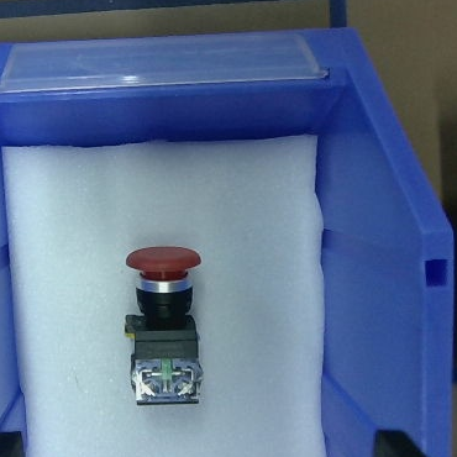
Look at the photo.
Operator: lateral offset of the red button from the gripper fingers?
Robot: 1.2 centimeters to the left
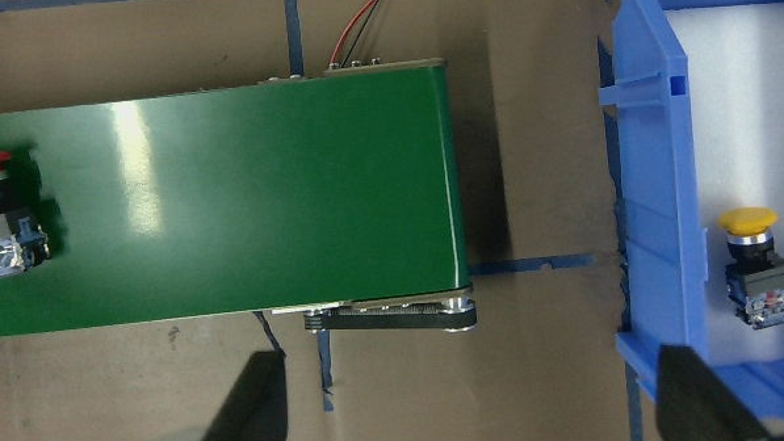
Operator: lateral offset of the yellow cap from the gripper fingers?
Options: 20.5 centimeters to the left | 20.5 centimeters to the right
Robot: 20.5 centimeters to the right
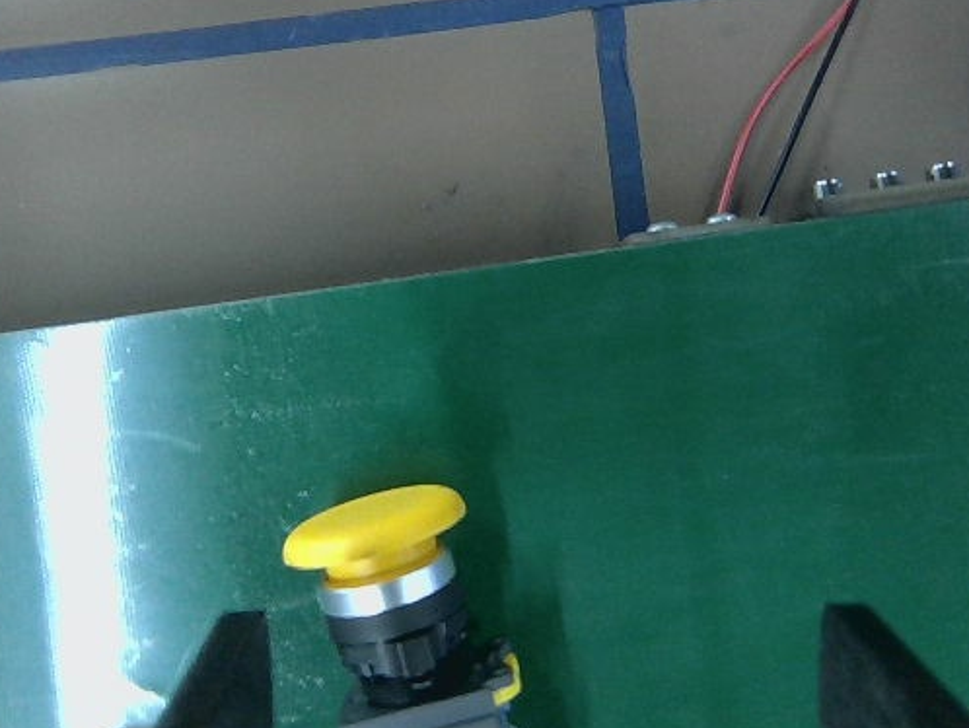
Operator: lateral offset of the yellow cap at (x=366, y=540) from the gripper fingers?
Options: 3.4 centimeters to the left | 3.4 centimeters to the right
Robot: 3.4 centimeters to the left
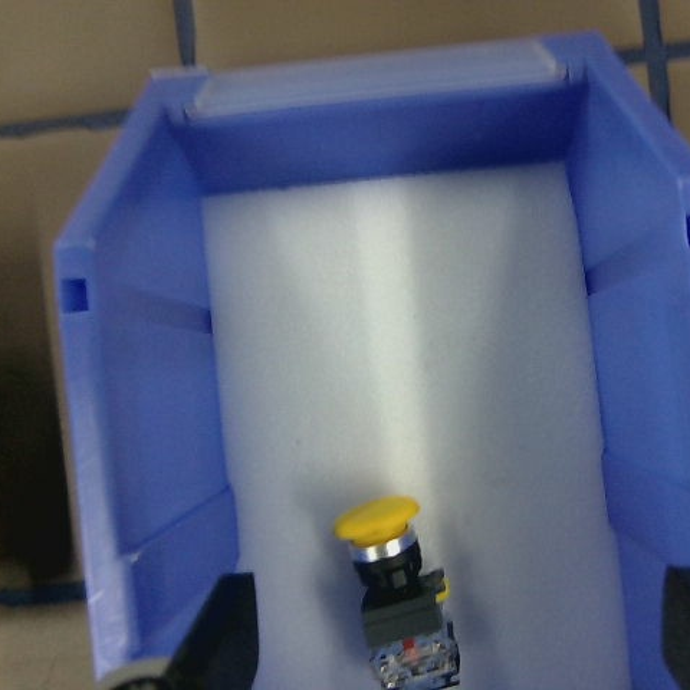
Operator: lateral offset of the yellow cap at (x=373, y=523) from the gripper fingers?
Options: 2.6 centimeters to the right | 2.6 centimeters to the left
Robot: 2.6 centimeters to the left
